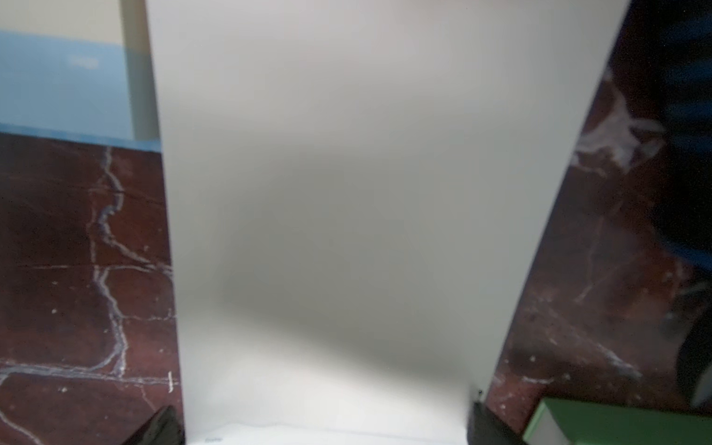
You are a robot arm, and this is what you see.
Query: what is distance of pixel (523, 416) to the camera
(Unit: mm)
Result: The camera sees pixel (523, 416) at a depth of 119 mm.
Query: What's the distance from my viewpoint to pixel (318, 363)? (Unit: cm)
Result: Pixel (318, 363) has a depth from the camera of 9.4 cm.
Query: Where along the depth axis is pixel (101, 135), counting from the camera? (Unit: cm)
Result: In camera coordinates, pixel (101, 135) has a depth of 6.4 cm.
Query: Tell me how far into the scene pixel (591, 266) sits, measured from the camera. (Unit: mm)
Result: Pixel (591, 266) is at a depth of 100 mm.
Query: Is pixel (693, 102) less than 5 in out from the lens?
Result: Yes
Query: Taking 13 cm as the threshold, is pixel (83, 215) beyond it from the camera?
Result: No
